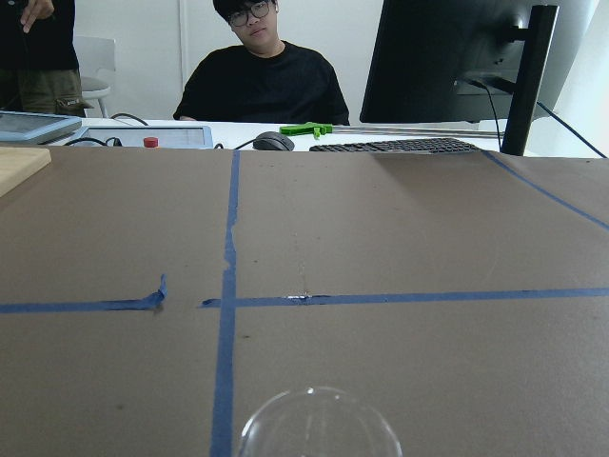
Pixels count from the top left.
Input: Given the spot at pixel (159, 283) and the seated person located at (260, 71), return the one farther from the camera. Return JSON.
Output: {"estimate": "seated person located at (260, 71)"}
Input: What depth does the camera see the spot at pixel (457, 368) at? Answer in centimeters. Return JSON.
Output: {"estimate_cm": 26.2}
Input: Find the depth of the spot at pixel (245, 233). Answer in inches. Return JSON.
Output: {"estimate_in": 16.1}
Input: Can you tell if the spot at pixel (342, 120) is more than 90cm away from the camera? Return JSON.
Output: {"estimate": true}
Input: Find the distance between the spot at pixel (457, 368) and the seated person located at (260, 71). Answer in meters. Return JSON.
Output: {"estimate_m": 1.395}
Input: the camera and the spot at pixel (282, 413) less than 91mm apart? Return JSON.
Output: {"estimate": false}
